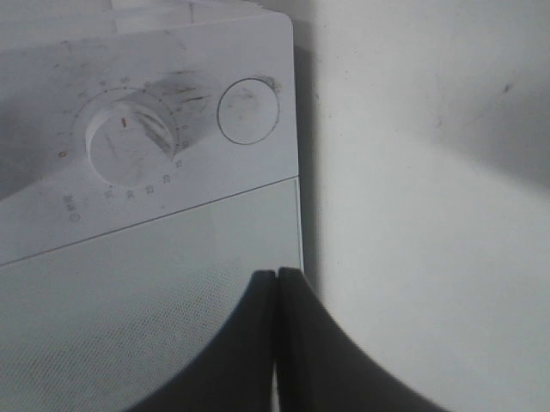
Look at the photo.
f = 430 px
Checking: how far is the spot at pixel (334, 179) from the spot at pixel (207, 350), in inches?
About 7.5 in.

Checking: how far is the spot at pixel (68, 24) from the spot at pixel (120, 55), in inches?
About 2.0 in.

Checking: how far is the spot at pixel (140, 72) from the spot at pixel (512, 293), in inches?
About 7.0 in.

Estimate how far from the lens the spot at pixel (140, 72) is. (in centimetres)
About 19.7 cm.

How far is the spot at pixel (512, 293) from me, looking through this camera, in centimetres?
About 16.0 cm.

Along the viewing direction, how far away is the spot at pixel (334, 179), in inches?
About 10.2 in.

